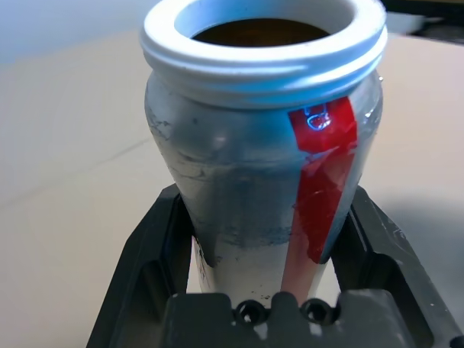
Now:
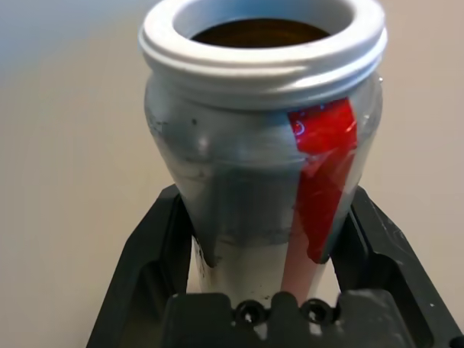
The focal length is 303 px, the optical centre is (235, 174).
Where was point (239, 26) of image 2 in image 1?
moved
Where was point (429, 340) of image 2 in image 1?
on the gripper
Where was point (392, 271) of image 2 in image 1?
on the gripper
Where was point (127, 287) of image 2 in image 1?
on the gripper
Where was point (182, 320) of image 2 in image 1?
on the gripper
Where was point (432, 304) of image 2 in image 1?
on the gripper
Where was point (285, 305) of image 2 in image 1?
on the gripper
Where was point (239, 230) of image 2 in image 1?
on the gripper
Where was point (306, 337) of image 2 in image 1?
on the gripper
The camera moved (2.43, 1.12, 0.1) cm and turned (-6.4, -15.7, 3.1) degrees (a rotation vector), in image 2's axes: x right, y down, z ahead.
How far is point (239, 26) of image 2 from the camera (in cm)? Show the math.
Match in image 1: it moved, so can't triangulate
Estimated depth ~ 7.6 cm
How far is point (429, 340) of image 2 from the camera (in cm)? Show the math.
Match in image 1: it moves with the camera, so can't triangulate
Estimated depth ~ 5.9 cm
